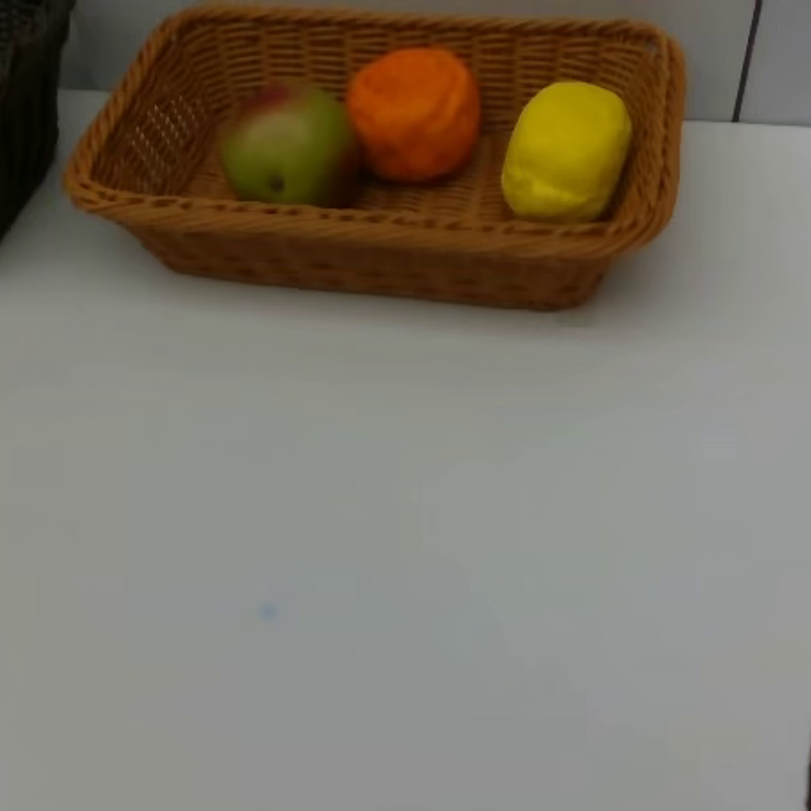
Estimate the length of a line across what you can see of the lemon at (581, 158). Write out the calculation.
True span ≈ 5.6 cm
Opposite edges: (513, 136), (621, 172)
Span in the image = √((621 - 513)² + (172 - 136)²) = 114 px
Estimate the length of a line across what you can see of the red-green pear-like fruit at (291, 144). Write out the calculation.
True span ≈ 7.1 cm
Opposite edges: (222, 144), (358, 144)
Span in the image = 358 - 222 = 136 px
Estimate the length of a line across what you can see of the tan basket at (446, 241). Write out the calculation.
True span ≈ 29.7 cm
Opposite edges: (79, 144), (677, 169)
Span in the image = √((677 - 79)² + (169 - 144)²) = 599 px
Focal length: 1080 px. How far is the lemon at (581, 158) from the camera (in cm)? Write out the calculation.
Distance from the camera = focal length · true span / span in the image = 1080 · 5.6 / 114 = 53.1 cm
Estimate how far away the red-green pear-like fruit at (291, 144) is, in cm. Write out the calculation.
Distance from the camera = focal length · true span / span in the image = 1080 · 7.1 / 136 = 56.4 cm
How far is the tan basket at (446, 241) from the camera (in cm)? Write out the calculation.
Distance from the camera = focal length · true span / span in the image = 1080 · 29.7 / 599 = 53.5 cm
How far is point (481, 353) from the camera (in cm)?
53.5
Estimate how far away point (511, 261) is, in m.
0.507
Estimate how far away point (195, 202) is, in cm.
51.6
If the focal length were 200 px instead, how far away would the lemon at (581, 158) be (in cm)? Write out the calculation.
Distance from the camera = focal length · true span / span in the image = 200 · 5.6 / 114 = 9.8 cm
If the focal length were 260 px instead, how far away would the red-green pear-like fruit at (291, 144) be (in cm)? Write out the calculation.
Distance from the camera = focal length · true span / span in the image = 260 · 7.1 / 136 = 13.6 cm
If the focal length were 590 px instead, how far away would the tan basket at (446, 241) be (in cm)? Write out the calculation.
Distance from the camera = focal length · true span / span in the image = 590 · 29.7 / 599 = 29.3 cm
